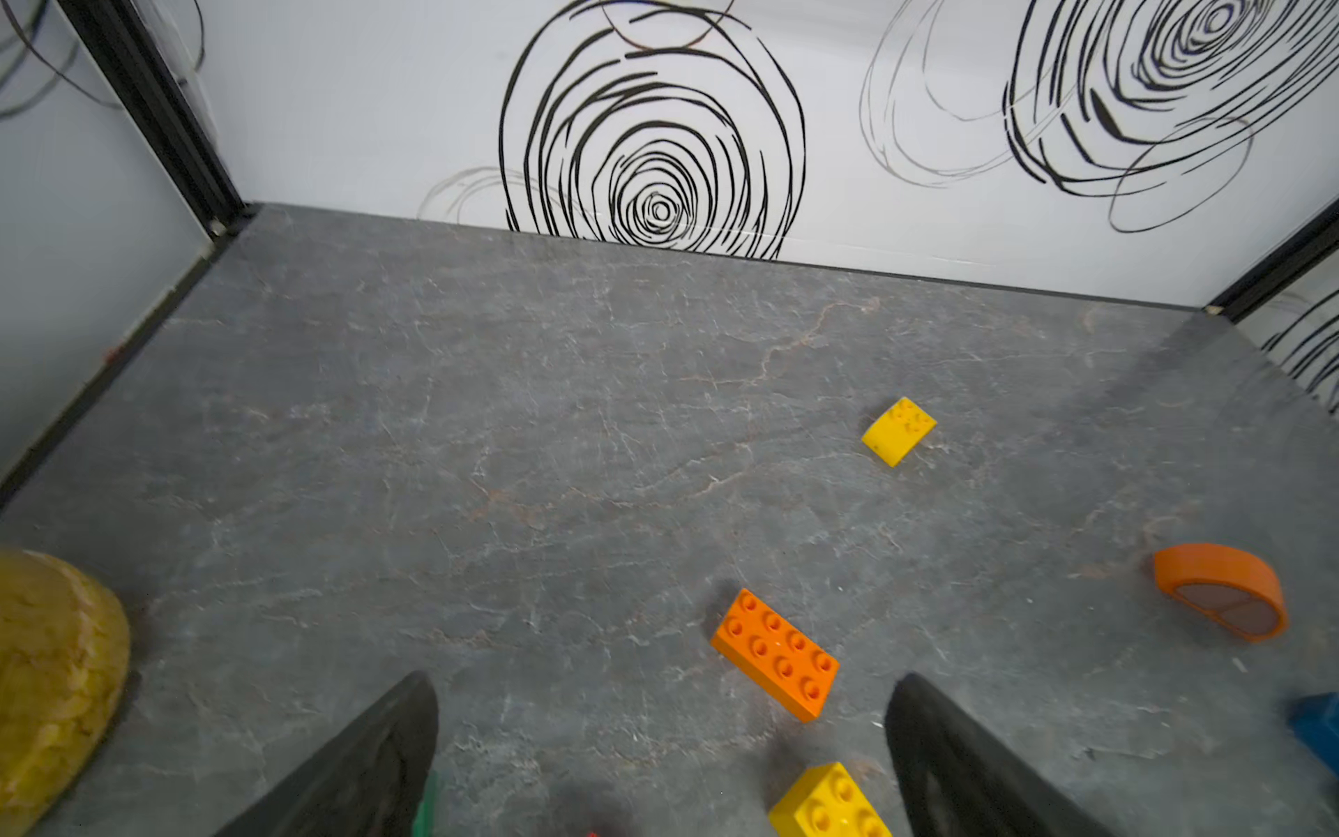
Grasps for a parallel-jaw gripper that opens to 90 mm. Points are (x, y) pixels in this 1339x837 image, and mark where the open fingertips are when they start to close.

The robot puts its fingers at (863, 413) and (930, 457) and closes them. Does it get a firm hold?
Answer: Yes

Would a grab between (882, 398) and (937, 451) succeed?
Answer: Yes

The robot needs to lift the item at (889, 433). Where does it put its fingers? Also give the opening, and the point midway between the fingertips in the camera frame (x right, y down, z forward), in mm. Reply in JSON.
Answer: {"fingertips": [[869, 412], [923, 458]], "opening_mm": 53, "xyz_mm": [189, 8, 382]}

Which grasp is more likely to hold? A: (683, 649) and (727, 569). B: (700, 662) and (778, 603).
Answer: B

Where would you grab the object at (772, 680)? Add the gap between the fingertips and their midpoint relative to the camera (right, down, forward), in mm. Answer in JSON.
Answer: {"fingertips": [[746, 700], [789, 615]], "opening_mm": 54, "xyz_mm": [60, 124, 267]}

